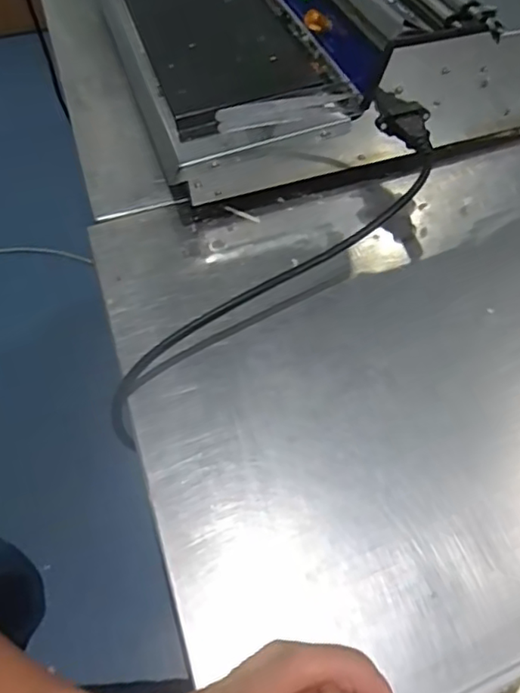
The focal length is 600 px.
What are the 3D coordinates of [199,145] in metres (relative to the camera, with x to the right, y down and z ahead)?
(-0.048, -0.164, 0.474)

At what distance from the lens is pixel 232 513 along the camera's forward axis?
353 mm

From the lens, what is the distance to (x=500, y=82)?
476 mm

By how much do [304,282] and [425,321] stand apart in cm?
9.2

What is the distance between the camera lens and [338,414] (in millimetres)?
382

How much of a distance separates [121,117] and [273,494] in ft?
1.303

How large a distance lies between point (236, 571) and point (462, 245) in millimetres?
293

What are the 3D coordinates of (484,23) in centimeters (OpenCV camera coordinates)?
(17.6, -25.4, 42.5)

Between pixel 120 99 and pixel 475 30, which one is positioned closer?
pixel 475 30

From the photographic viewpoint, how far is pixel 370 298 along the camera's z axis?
1.420 ft

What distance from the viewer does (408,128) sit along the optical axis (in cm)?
45.2

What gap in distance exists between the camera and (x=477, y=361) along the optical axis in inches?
15.46

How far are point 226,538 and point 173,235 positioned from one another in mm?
242

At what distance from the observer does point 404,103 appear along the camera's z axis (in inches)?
18.06

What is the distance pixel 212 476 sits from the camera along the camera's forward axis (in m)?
0.366

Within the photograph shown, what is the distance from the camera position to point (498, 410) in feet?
1.212

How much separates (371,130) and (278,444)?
0.982 feet

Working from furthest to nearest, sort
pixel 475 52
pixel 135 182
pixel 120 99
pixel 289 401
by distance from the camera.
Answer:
pixel 120 99, pixel 135 182, pixel 475 52, pixel 289 401

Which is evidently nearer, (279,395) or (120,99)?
(279,395)

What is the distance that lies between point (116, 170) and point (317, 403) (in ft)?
0.949

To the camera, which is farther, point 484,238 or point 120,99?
point 120,99

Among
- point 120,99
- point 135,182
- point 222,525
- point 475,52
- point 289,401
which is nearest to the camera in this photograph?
point 222,525

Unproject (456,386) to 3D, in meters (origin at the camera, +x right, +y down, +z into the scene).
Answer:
(0.129, 0.025, 0.382)
